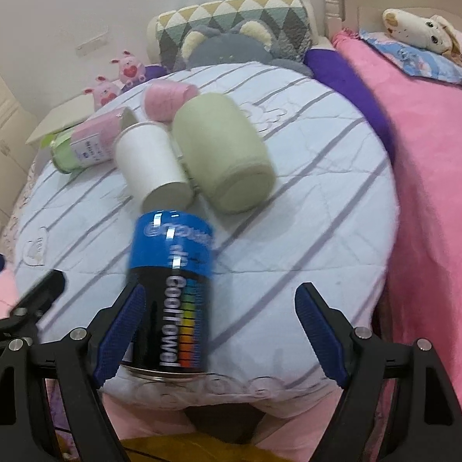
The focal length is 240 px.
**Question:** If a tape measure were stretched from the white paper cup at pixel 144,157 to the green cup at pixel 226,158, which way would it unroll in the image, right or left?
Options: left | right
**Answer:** right

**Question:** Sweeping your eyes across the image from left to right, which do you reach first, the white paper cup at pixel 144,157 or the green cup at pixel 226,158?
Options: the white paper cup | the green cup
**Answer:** the white paper cup

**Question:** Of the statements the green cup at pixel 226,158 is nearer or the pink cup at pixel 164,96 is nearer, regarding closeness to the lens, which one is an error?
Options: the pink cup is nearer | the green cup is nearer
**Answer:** the pink cup is nearer

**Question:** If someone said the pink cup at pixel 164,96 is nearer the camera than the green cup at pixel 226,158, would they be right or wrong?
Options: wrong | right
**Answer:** wrong

